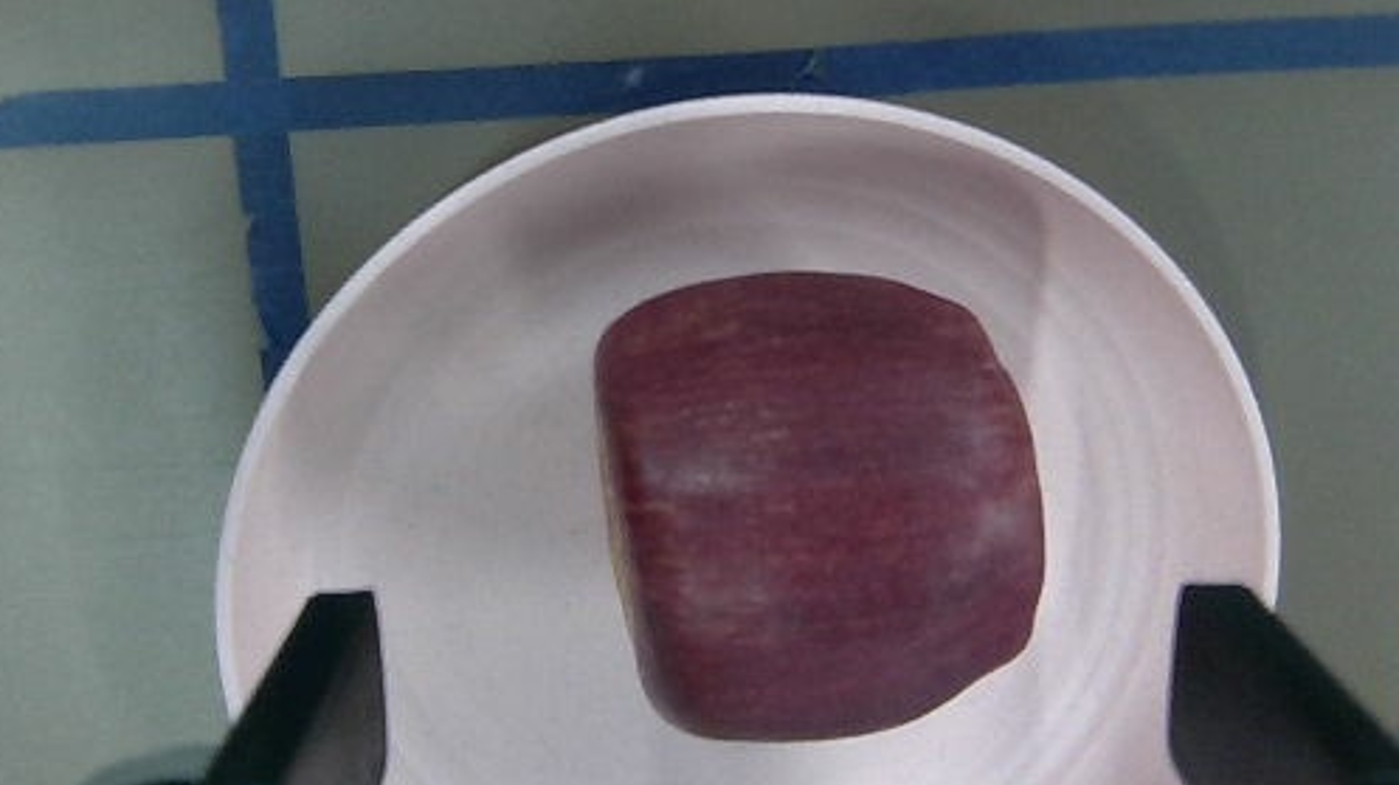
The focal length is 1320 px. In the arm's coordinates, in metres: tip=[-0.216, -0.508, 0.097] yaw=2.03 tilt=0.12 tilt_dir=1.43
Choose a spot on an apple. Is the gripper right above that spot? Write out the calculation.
Apple: pixel (817, 505)
Where the gripper would land: (747, 536)
Error right in the image ≈ 0.010 m
Error up in the image ≈ 0.004 m
Image right, in the arm's axes = (cos(yaw), sin(yaw)) = (cos(2.03), sin(2.03)) = (-0.443, 0.896)
Image up, in the arm's axes = (-sin(yaw), cos(yaw)) = (-0.896, -0.443)
Move = error right × image right + error up × image up = 0.010 × (-0.443, 0.896) + 0.004 × (-0.896, -0.443) = (-0.008, 0.007) m
Goal = tip + move = (-0.216, -0.508) + (-0.008, 0.007) = (-0.224, -0.501) m
Length of the move = √((-0.008)² + 0.007²) = 0.011 m
Lined up (within 0.02 m)? 0.011 < 0.02, so yes
